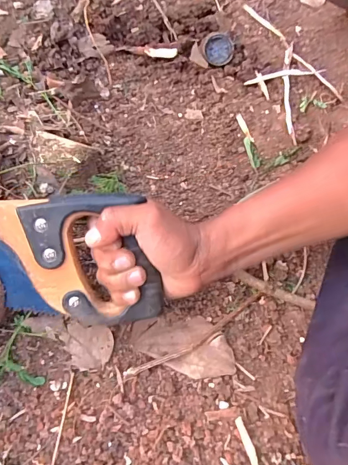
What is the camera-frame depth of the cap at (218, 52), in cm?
48.7
